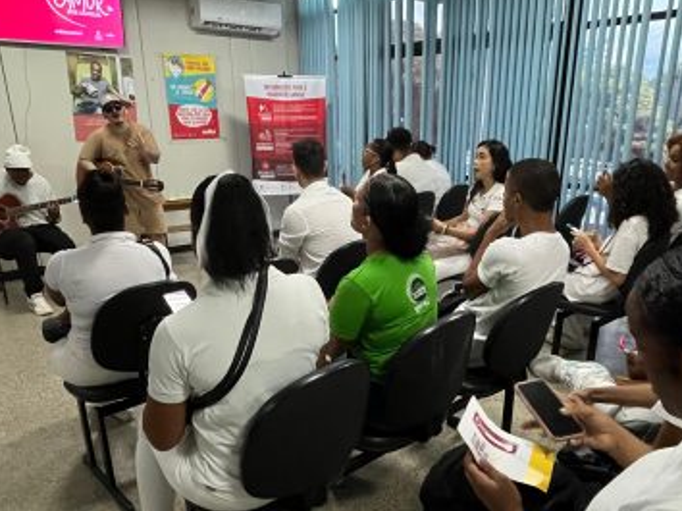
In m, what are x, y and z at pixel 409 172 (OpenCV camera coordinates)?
(0.58, -0.66, 4.57)

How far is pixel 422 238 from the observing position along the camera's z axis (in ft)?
5.89

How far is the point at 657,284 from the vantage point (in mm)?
682

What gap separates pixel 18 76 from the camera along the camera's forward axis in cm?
507

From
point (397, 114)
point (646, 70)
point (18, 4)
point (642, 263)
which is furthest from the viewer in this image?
point (397, 114)

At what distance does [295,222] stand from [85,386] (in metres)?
1.32

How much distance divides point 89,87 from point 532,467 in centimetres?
552

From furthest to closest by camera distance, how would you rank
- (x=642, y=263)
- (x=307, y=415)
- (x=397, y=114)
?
(x=397, y=114) → (x=642, y=263) → (x=307, y=415)

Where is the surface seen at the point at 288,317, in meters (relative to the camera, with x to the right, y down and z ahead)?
(-0.13, 0.16, 1.37)

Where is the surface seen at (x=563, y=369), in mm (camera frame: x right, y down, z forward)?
(741, 383, 1745)

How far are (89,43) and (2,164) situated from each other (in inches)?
53.3

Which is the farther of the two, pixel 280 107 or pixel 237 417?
pixel 280 107

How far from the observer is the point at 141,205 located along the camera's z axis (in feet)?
17.1

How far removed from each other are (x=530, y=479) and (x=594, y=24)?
4089 millimetres

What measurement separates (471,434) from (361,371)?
1.27 ft

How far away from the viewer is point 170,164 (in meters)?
6.02

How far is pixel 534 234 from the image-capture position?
222 centimetres

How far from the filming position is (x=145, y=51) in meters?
5.67

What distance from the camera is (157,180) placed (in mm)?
5616

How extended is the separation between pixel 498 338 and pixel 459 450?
936 mm

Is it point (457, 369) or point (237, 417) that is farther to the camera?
point (457, 369)

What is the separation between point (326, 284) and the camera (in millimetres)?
2714

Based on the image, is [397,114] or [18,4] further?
[397,114]
